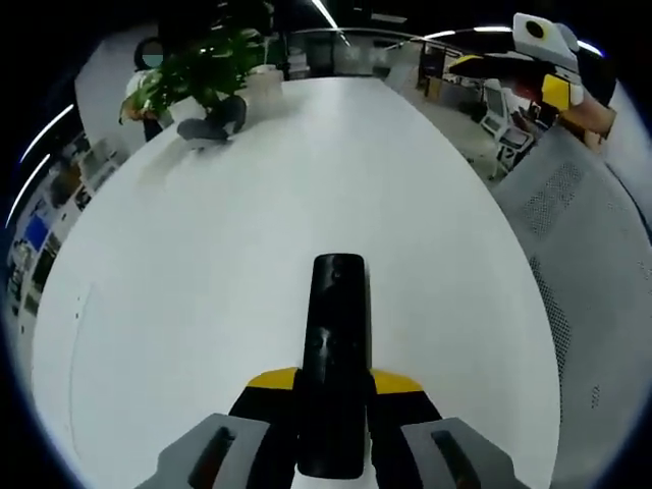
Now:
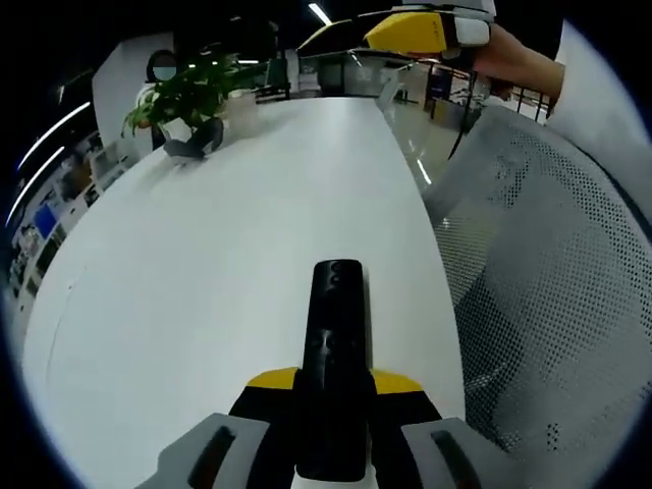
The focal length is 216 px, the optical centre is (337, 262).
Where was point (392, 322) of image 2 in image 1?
[513, 317]
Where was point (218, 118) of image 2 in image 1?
[238, 96]
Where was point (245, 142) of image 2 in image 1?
[268, 123]
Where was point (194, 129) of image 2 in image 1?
[208, 110]
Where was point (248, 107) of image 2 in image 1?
[273, 84]
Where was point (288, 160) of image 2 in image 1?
[345, 144]
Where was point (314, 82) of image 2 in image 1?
[303, 62]
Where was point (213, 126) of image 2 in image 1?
[234, 105]
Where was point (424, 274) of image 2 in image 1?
[519, 273]
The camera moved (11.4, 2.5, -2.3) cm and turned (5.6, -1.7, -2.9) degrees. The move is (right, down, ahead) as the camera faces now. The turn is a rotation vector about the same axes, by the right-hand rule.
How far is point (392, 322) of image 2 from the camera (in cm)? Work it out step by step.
In image 1: (513, 317)
Lens distortion: too large to triangulate
Depth by eye ≈ 14.9 cm
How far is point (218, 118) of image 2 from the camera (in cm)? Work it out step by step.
In image 1: (238, 96)
Lens distortion: too large to triangulate
Depth by eye ≈ 39.9 cm
